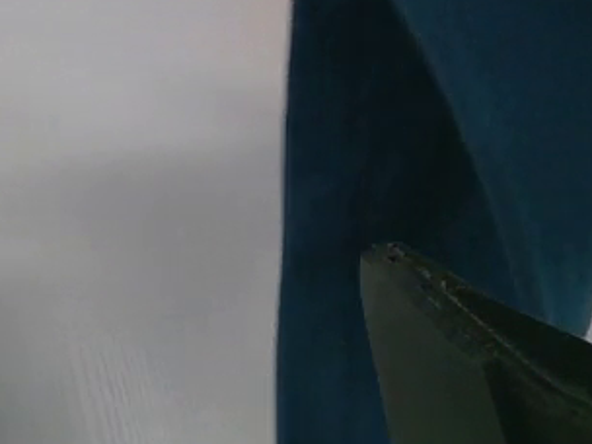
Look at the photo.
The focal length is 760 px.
Operator: Tell me how far into the scene the surface at (125, 236) sits, measured from the camera. Measure in centimetres. Roughly is fine.
Robot: 36 centimetres
Operator: Would the surface at (67, 310) be farther from the viewpoint than the surface at (162, 71)?
Robot: nope
Operator: What depth does the camera see the surface at (145, 143) at in centimetres? Roughly is fine.
Robot: 39 centimetres
Operator: what depth is the surface at (184, 166) at
Measure in centimetres. Roughly is fine.
Robot: 40 centimetres
Operator: At what distance from the camera does the surface at (24, 184) appear in centimetres? Roughly is fine.
Robot: 33 centimetres
